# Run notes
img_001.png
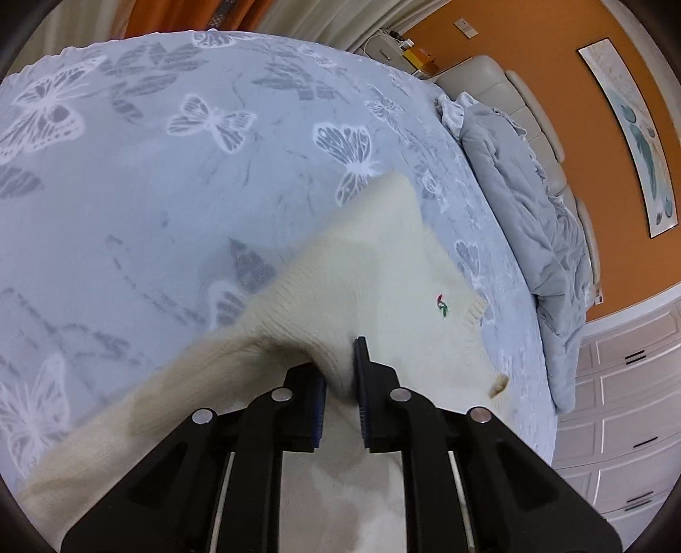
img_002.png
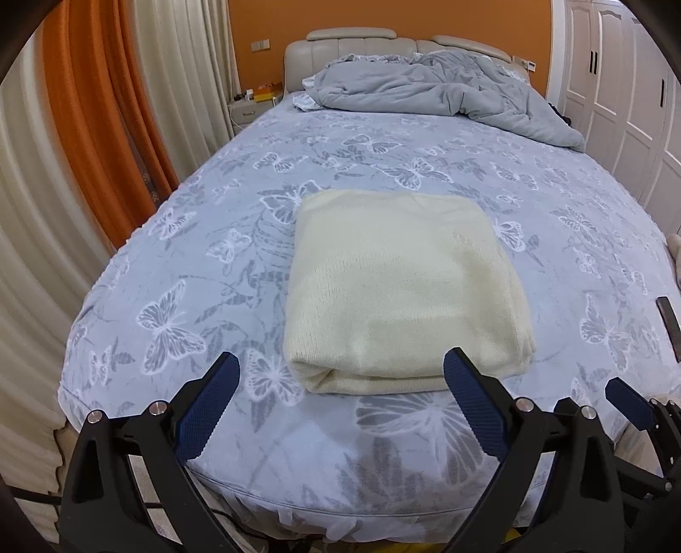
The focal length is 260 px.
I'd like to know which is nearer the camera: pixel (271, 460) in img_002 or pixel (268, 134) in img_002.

Pixel (271, 460) in img_002

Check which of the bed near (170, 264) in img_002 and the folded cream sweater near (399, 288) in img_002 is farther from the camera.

The bed

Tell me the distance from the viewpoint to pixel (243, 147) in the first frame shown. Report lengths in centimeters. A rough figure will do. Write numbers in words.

Fifteen centimetres

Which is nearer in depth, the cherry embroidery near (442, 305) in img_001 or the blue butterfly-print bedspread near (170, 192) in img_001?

The blue butterfly-print bedspread

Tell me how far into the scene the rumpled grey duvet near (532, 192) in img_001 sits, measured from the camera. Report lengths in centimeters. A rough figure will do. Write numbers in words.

Seventy-three centimetres

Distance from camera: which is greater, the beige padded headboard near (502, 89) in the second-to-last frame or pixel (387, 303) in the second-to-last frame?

The beige padded headboard near (502, 89) in the second-to-last frame

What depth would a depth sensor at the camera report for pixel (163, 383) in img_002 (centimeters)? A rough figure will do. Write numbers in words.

Twenty-two centimetres

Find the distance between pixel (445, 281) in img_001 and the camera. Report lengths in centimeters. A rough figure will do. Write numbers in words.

Twenty-five centimetres

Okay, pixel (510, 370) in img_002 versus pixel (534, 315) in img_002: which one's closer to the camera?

Pixel (510, 370) in img_002

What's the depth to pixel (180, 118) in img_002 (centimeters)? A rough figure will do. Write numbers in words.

One hundred six centimetres

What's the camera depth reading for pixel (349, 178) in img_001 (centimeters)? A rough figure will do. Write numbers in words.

Twenty-one centimetres

